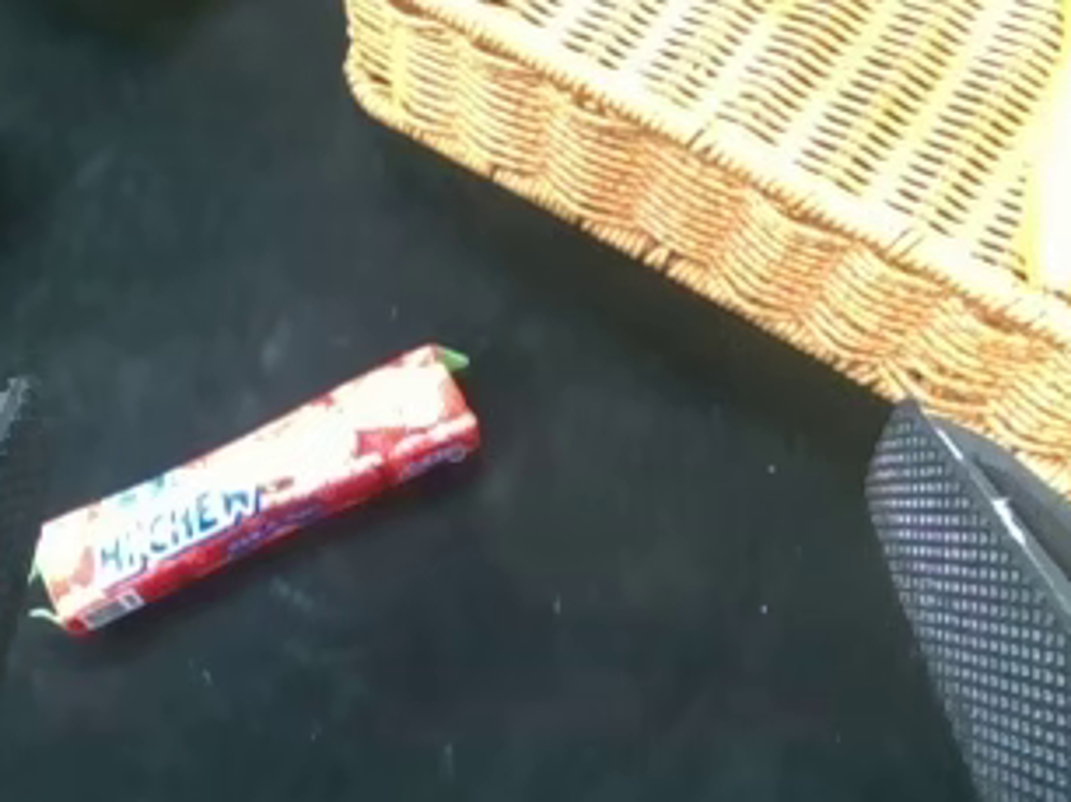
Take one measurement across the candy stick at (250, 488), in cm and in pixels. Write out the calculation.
Real size ≈ 3.0 cm
Edge pixels: (229, 443), (275, 541)
Size in the image = √((275 − 229)² + (541 − 443)²) = 108 px
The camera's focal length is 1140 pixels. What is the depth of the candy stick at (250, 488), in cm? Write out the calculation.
Depth = focal length × real size / size in the image = 1140 × 3.0 / 108 = 31.7 cm
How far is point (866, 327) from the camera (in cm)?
30.3
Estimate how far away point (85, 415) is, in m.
0.347
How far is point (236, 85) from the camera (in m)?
0.387
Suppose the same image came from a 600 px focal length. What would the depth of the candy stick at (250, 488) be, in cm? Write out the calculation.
Depth = focal length × real size / size in the image = 600 × 3.0 / 108 = 16.7 cm
